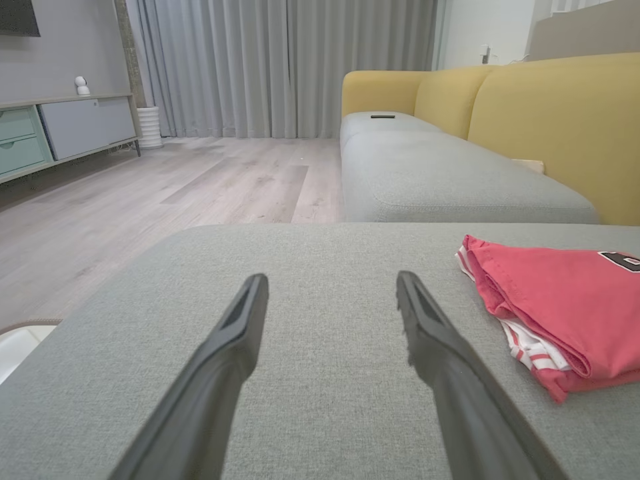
Q1. How far back from the lens is the sofa at x=603, y=134?
A1. 0.78 m

Q2. the depth at point x=628, y=439?
A2. 0.19 m

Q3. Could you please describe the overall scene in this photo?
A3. The photo shows a living room with a light wooden floor, a long couch with a yellow back and grey seats, and grey curtains at the far end. A low cabinet stands along the left wall, and a folded red cloth item lies on the grey upholstered surface in front. Two dark gripper fingers reach in from the bottom of the view.

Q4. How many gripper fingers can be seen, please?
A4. There are two gripper fingers.

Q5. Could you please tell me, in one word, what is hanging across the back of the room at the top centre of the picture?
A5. Curtains

Q6. depth from camera for point x=333, y=154
A6. 2.90 m

